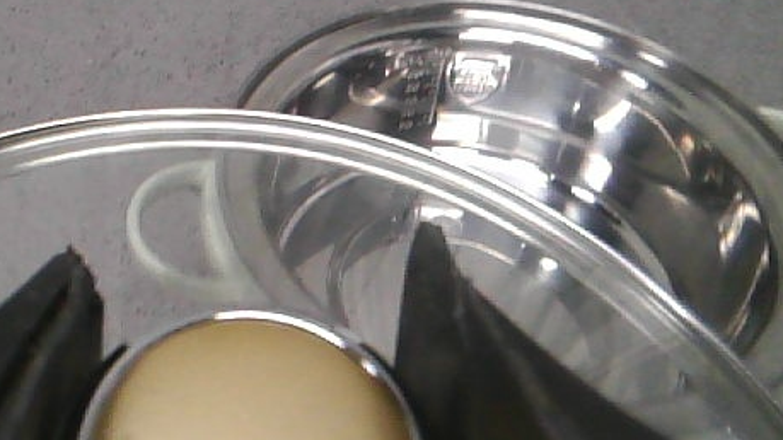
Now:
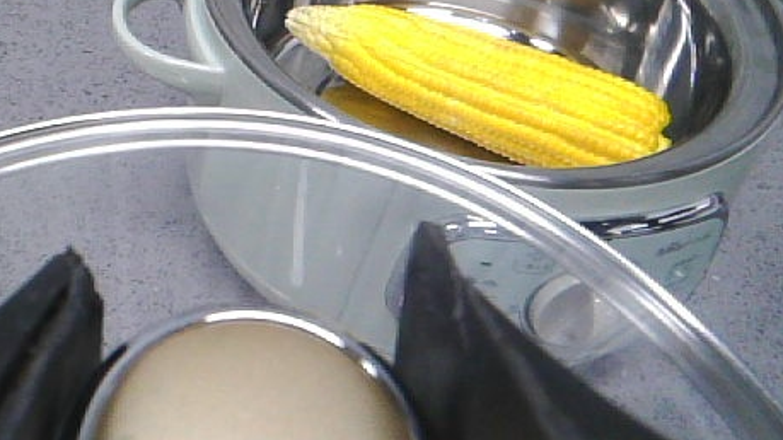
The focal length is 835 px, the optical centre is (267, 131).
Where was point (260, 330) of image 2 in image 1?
moved
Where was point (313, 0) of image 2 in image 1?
hidden
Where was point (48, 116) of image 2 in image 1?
hidden
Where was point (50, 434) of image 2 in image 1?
on the gripper
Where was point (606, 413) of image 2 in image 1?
on the gripper
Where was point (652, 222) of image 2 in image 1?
out of view
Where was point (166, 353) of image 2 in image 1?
moved
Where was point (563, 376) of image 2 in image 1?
on the gripper
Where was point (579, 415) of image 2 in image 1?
on the gripper
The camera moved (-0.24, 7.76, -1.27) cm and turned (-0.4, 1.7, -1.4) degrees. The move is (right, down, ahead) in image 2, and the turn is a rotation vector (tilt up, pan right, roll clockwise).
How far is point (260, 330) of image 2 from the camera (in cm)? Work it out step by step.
Match in image 1: it moved, so can't triangulate
Estimated depth ≈ 10.5 cm
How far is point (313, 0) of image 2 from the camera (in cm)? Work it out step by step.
Match in image 1: hidden, so can't triangulate
Estimated depth ≈ 43.4 cm
